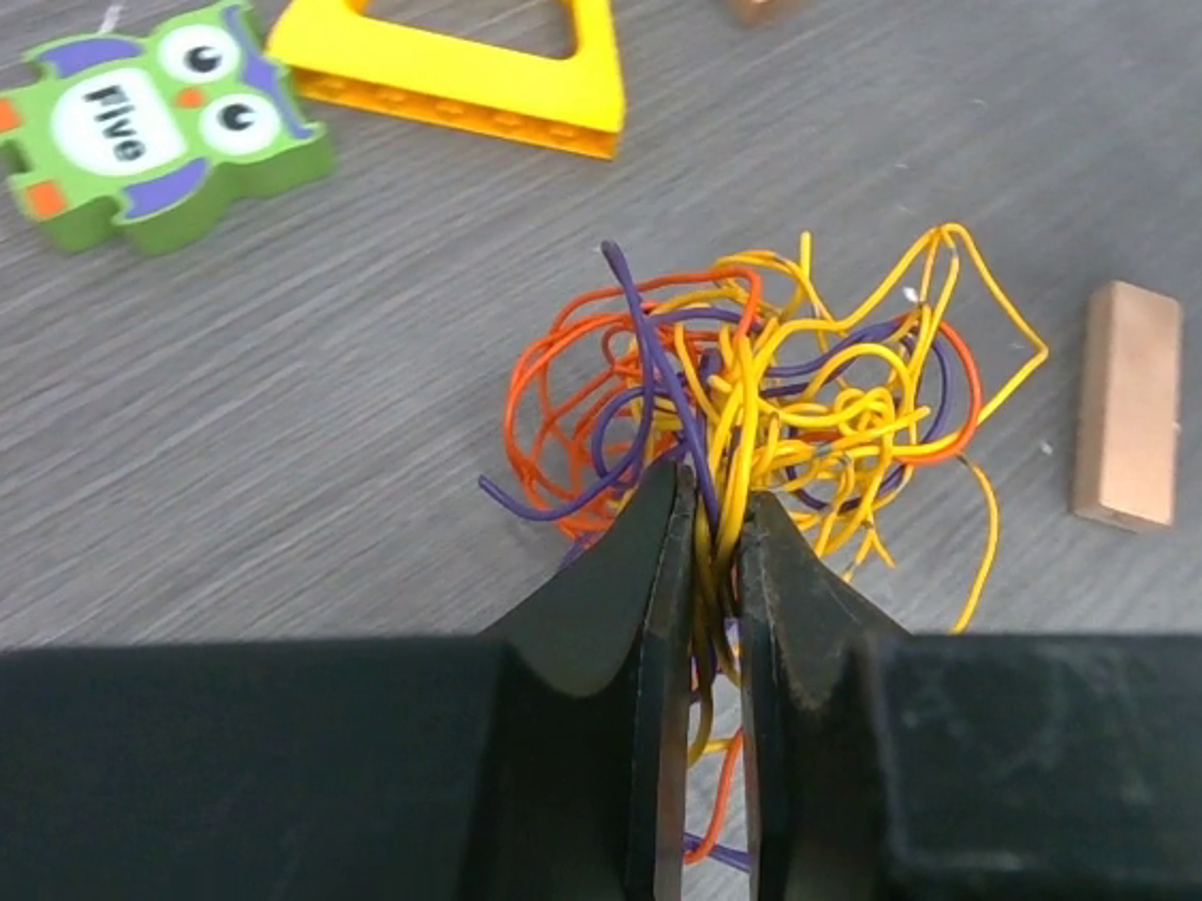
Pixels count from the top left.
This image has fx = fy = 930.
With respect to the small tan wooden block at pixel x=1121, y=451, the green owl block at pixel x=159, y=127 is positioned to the left in the frame.
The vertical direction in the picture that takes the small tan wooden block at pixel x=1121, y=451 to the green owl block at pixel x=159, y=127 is up.
